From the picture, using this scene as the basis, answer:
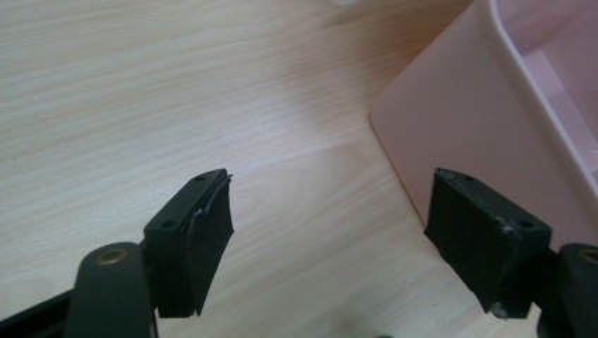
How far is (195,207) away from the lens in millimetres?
78

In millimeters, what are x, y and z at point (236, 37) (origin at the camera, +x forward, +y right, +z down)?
(230, -48, -100)

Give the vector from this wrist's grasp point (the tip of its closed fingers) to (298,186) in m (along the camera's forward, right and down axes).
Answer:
(0.106, -0.010, 0.005)

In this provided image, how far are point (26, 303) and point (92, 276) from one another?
0.552 ft

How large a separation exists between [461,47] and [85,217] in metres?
0.23

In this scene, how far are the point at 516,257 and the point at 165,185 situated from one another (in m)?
0.19

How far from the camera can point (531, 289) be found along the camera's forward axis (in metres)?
0.07

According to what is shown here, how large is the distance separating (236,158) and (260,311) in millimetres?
103

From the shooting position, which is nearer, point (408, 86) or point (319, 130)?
point (408, 86)

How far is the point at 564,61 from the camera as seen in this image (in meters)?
0.28

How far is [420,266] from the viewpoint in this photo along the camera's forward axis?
0.23m

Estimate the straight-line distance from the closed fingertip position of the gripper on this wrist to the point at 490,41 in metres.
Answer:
0.09

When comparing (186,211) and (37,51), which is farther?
(37,51)

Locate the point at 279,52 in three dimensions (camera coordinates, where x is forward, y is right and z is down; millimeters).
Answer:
(236, -15, -90)

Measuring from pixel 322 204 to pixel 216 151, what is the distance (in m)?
0.08

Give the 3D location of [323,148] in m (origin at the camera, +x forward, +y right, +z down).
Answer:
(0.229, 0.018, -0.015)

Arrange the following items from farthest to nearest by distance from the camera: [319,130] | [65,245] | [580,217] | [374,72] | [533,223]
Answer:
[374,72] → [319,130] → [65,245] → [580,217] → [533,223]

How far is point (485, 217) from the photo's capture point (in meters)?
0.07

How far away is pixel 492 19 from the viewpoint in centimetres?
11.9

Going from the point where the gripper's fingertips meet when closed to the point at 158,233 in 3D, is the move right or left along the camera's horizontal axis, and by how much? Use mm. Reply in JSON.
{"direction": "left", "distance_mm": 41}

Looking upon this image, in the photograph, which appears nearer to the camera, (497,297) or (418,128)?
(497,297)

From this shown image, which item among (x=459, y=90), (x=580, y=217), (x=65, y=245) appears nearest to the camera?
(x=580, y=217)

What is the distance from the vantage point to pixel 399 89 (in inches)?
7.58

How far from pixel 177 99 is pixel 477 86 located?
181mm

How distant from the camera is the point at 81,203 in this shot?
18.6 cm

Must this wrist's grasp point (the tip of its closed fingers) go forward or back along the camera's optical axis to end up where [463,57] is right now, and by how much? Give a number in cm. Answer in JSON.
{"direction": "forward", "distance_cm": 2.6}

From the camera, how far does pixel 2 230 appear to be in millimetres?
175
